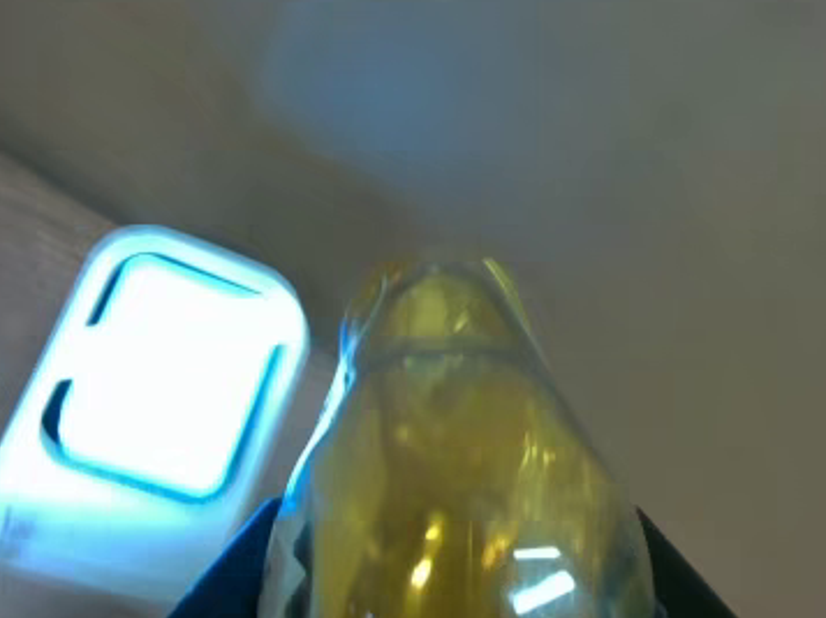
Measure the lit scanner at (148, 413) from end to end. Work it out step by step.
Real size ≈ 14.9 cm
Edges: (74, 585), (219, 249)
Apparent size = √((219 − 74)² + (585 − 249)²) = 366 px
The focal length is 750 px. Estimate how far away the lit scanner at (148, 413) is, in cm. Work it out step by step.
Depth = focal length × real size ÷ apparent size = 750 × 14.9 ÷ 366 = 30.5 cm
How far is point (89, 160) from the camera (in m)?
0.38
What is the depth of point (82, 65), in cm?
34.2
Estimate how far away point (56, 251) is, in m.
0.37
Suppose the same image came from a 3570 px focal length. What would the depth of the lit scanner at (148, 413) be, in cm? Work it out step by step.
Depth = focal length × real size ÷ apparent size = 3570 × 14.9 ÷ 366 = 145.3 cm
